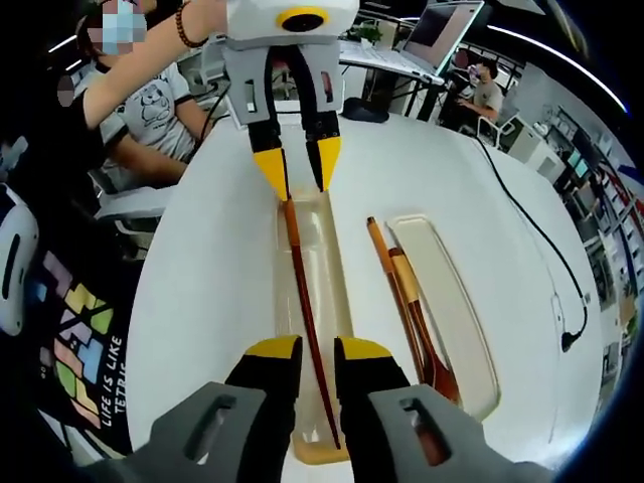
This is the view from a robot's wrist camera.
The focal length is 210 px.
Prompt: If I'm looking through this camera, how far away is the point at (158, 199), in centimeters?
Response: 29.7 centimeters, roughly.

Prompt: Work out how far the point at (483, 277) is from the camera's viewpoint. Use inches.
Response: About 7.5 inches.

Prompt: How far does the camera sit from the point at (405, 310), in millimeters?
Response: 165 millimeters.

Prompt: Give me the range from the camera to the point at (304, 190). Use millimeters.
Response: Roughly 222 millimeters from the viewpoint.

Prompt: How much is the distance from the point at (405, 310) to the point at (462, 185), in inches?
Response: Somewhere around 9.6 inches.

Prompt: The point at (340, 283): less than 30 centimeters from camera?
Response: Yes.

